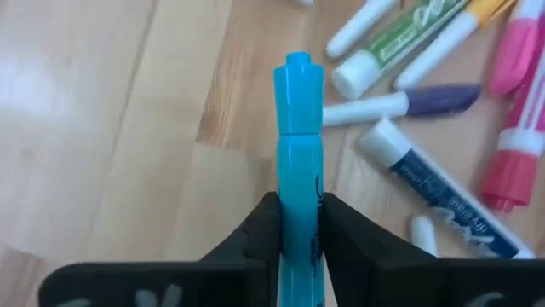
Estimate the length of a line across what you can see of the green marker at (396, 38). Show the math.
Actual size ≈ 1.6 cm
Edges: (387, 27), (409, 52)
Size in pixels = √((409 - 387)² + (52 - 27)²) = 33 px
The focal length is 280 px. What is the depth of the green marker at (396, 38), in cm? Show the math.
Distance = focal length · actual size / size in pixels = 280 · 1.6 / 33 = 13.6 cm
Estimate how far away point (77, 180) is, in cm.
15.1
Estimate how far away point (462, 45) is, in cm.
14.8
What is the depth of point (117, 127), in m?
0.153
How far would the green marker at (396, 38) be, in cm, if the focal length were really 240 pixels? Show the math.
Distance = focal length · actual size / size in pixels = 240 · 1.6 / 33 = 11.6 cm
